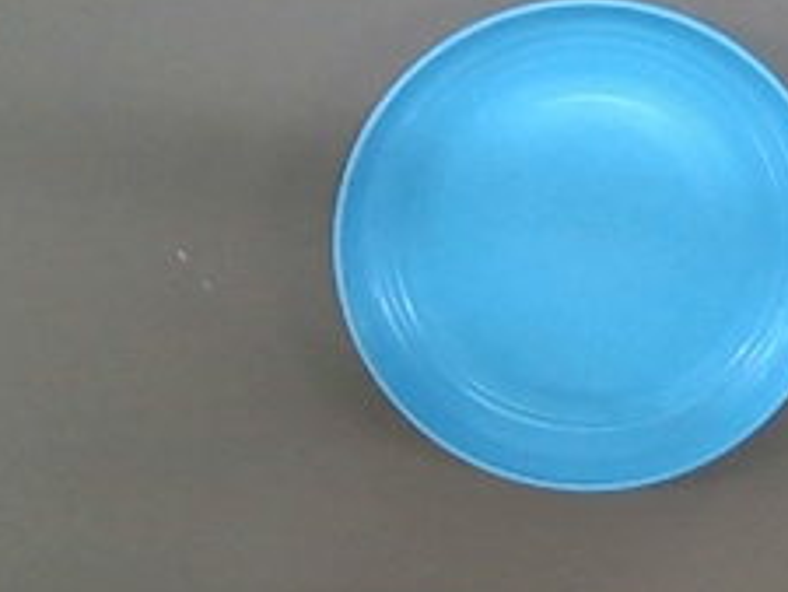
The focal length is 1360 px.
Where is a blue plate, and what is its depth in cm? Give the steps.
Pixel: (590, 204)
Opposite edges: (588, 1), (588, 488)
Size in pixels = 488 - 1 = 487 px
Actual size ≈ 19.4 cm
Distance from the camera = focal length × actual size / size in pixels = 1360 × 19.4 / 487 = 54.2 cm
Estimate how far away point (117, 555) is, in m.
0.579
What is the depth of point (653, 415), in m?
0.555
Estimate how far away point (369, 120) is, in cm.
51.1
